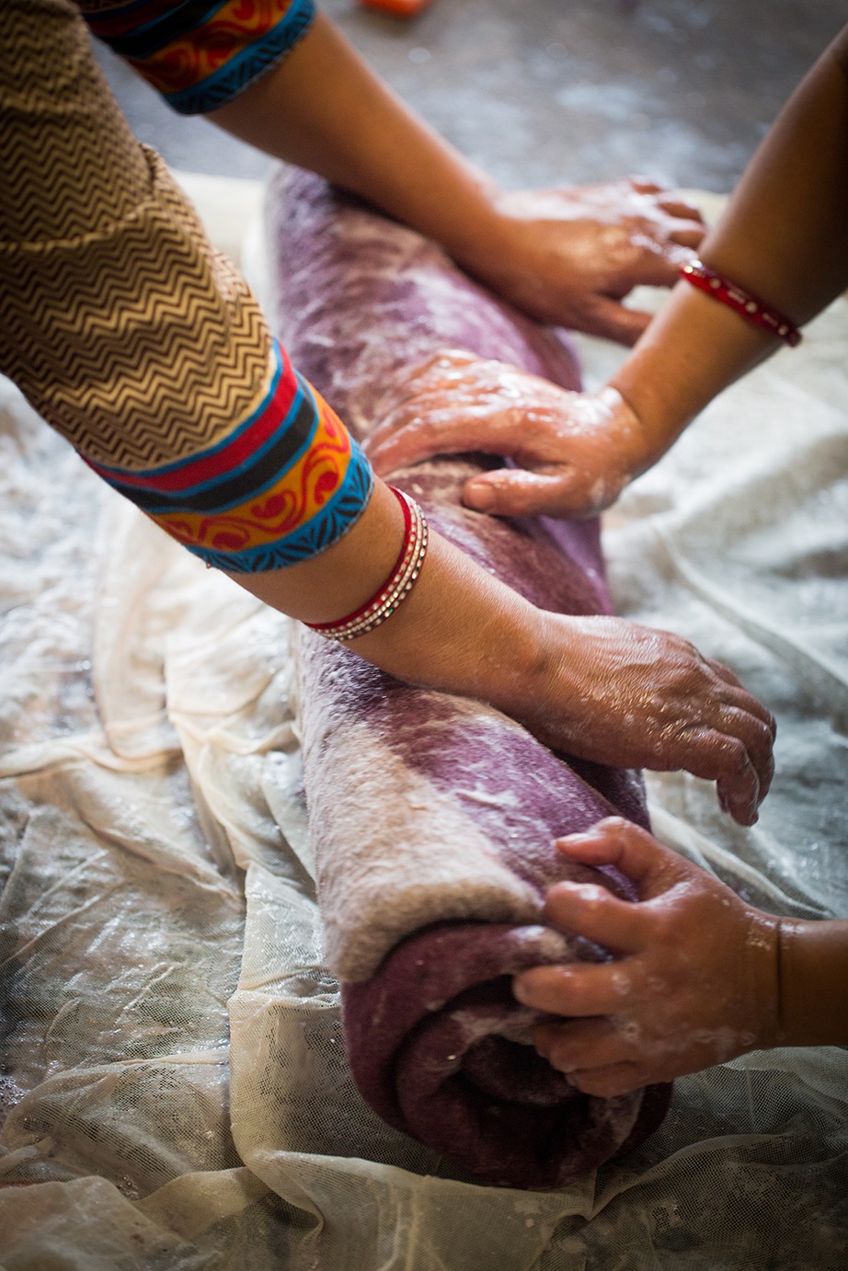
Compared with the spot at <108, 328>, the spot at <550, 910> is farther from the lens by 80 millimeters.
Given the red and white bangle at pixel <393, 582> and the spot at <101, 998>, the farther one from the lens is the spot at <101, 998>.
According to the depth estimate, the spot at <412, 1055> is 595 millimeters from the camera.
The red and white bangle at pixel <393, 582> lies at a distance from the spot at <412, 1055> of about 239 millimeters.
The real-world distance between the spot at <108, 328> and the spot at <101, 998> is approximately 455 millimeters.
